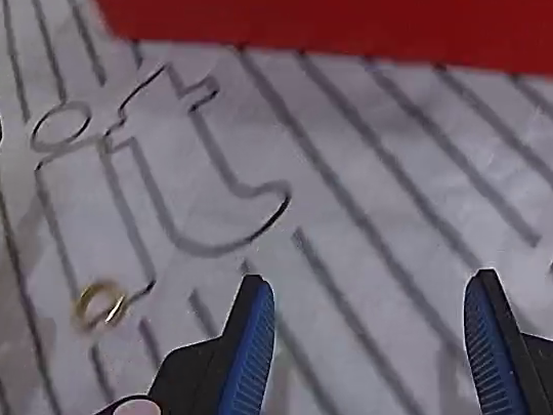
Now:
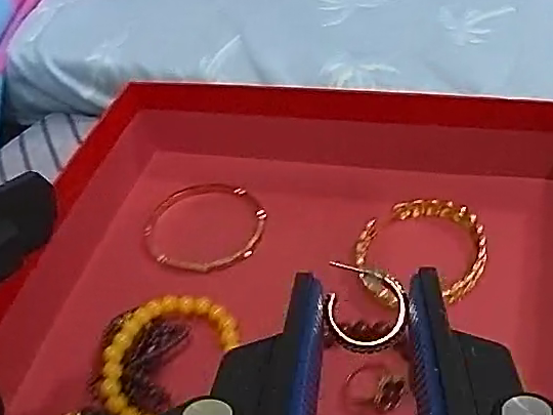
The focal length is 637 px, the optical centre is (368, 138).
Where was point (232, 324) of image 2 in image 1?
out of view
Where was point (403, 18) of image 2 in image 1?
out of view
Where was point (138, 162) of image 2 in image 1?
out of view
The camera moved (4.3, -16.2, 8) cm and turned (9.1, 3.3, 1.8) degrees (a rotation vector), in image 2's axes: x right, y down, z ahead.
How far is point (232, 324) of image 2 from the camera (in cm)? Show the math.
In image 1: out of view, so can't triangulate
Depth ≈ 25.6 cm
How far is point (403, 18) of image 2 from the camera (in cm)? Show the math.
In image 1: out of view, so can't triangulate
Depth ≈ 36.3 cm
